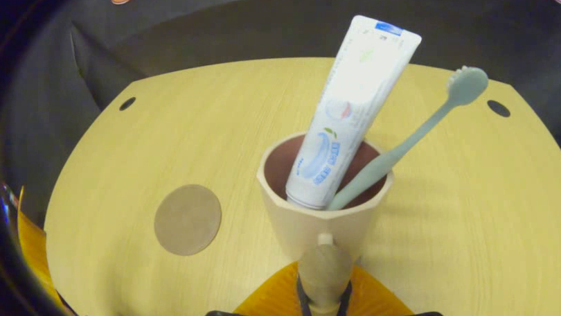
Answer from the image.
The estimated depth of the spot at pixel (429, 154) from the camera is 9.2 in.
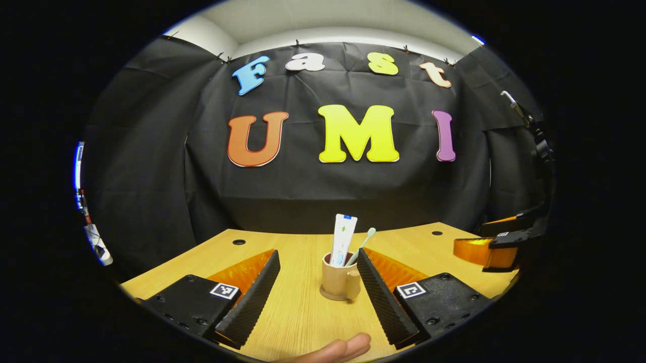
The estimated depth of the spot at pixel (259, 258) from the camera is 4.7 in.
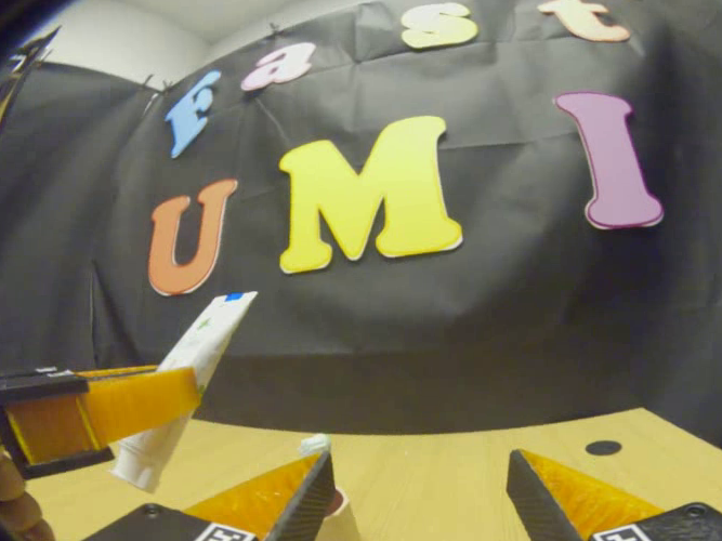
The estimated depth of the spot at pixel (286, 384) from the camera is 24.8 in.
